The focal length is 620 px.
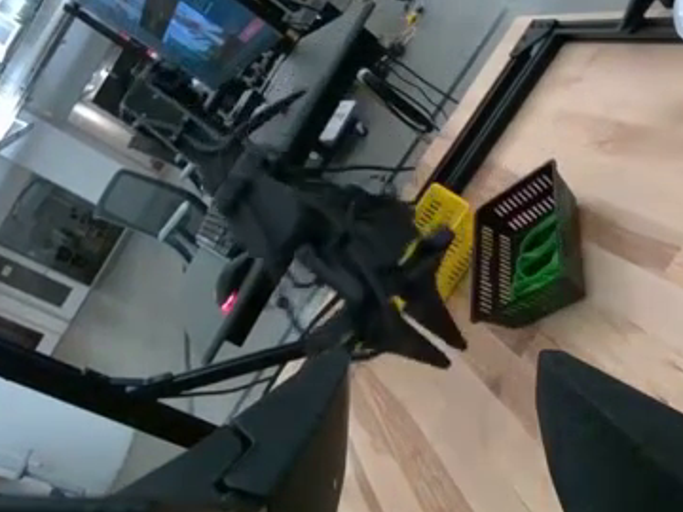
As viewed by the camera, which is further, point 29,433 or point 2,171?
point 2,171

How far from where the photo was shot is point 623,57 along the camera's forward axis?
687 mm

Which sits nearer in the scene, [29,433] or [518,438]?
[518,438]

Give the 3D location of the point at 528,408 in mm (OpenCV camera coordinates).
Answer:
(172, 140, 549)

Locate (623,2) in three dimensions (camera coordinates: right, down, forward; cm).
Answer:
(107.8, -96.7, 228.3)

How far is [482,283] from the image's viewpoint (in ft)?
2.13

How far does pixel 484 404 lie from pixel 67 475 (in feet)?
13.52

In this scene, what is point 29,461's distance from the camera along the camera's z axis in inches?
156.28

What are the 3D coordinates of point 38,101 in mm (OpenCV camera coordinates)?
(-2230, -1143, 4728)

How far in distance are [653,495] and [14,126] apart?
533.3cm

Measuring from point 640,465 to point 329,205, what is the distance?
462 mm

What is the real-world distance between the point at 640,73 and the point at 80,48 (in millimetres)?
4856

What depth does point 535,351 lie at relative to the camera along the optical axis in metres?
0.58

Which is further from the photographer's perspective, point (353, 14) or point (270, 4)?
point (353, 14)

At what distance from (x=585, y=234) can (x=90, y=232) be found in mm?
4991

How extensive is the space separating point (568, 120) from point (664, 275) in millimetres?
288

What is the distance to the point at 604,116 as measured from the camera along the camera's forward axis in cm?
66.4

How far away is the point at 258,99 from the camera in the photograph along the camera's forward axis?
162.5cm

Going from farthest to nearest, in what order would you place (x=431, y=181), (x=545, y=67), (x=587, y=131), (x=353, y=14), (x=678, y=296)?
(x=353, y=14) > (x=431, y=181) > (x=545, y=67) > (x=587, y=131) > (x=678, y=296)

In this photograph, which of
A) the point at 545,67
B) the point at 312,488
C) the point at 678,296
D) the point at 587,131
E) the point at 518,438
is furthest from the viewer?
the point at 545,67

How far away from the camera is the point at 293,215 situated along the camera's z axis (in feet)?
1.59

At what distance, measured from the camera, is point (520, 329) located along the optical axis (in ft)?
1.99

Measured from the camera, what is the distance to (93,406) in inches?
31.88
